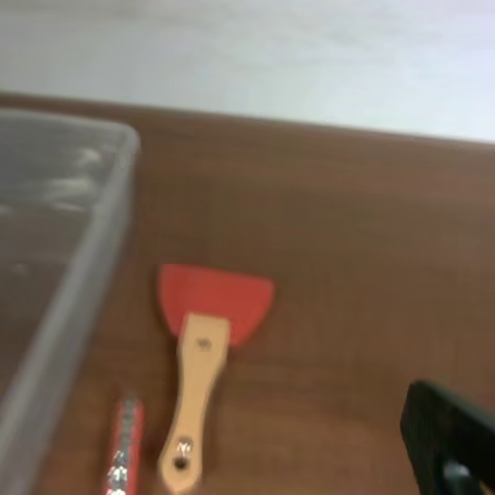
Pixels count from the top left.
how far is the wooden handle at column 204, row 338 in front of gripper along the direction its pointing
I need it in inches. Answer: 8.0
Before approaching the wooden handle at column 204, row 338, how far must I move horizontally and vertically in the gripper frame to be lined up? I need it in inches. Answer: right by 0.3, down by 5.4
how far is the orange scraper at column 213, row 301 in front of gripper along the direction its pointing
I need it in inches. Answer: 9.4
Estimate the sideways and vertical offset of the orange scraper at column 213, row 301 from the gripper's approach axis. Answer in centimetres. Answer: right by 1.5, down by 12.7
